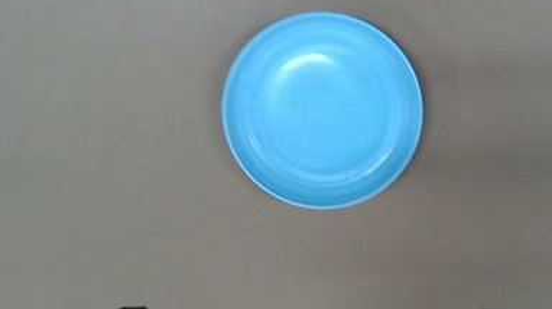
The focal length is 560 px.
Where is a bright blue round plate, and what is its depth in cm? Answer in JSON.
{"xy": [321, 91], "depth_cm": 57.7}
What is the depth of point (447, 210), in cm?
61.0
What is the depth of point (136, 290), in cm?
62.7
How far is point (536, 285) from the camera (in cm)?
62.9
